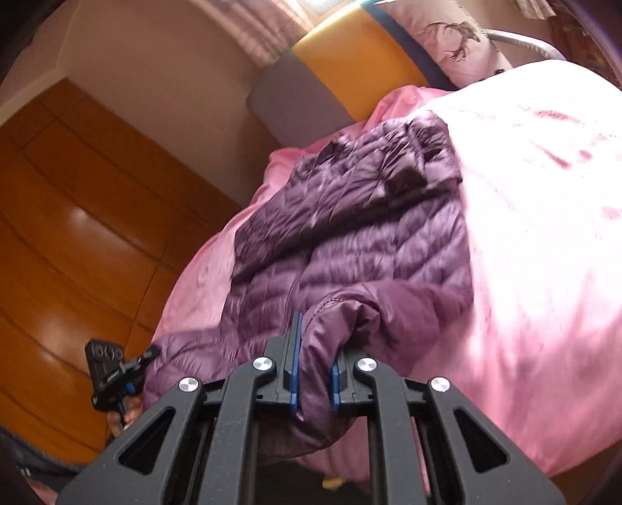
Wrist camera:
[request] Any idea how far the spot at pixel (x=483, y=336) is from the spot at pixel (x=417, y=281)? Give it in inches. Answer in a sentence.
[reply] The direct distance between the spot at pixel (x=483, y=336) and the spot at pixel (x=417, y=281) works out to 3.1 inches.
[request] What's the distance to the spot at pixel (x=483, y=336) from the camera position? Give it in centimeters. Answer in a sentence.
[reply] The spot at pixel (x=483, y=336) appears at a camera distance of 14.2 centimeters.
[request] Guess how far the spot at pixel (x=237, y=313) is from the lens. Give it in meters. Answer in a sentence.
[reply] The spot at pixel (x=237, y=313) is at a depth of 0.411 meters.
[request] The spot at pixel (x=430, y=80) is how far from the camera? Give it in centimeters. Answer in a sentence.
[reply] From the viewpoint of this photo, the spot at pixel (x=430, y=80) is 67.7 centimeters away.
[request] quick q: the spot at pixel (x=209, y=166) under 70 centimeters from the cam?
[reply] no
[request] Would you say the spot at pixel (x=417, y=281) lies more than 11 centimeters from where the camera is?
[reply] yes
